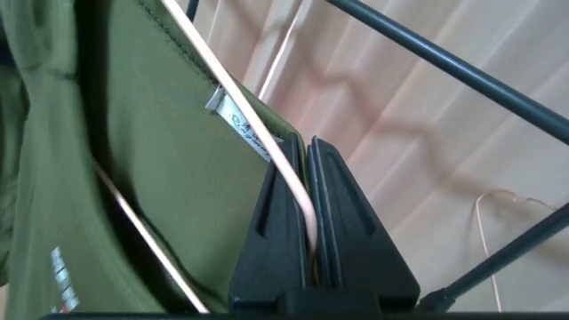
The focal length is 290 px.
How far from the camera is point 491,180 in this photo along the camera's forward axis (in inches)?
21.78

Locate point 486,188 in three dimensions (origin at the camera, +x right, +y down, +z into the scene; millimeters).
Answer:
(400, 51, 563)

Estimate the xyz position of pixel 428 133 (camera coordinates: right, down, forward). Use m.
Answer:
(0.292, -0.057, 0.580)

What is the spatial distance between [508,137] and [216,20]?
2.241 feet

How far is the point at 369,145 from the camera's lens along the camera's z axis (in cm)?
64.7

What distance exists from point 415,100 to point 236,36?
0.415 meters

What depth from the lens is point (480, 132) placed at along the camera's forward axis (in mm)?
531

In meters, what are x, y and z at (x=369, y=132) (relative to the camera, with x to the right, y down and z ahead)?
(0.189, -0.064, 0.635)

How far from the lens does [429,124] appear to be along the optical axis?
572 mm

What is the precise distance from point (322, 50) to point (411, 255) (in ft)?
1.755

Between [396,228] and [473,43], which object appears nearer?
[473,43]

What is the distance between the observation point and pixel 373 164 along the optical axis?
659mm

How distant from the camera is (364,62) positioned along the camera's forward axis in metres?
0.589

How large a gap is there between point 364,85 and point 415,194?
0.264 metres

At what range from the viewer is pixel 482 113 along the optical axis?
519mm

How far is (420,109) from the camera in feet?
1.871

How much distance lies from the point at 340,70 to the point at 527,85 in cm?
32.7

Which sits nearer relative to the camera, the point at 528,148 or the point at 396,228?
the point at 528,148

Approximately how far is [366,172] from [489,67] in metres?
0.308

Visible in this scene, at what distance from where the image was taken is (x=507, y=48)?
0.471 metres
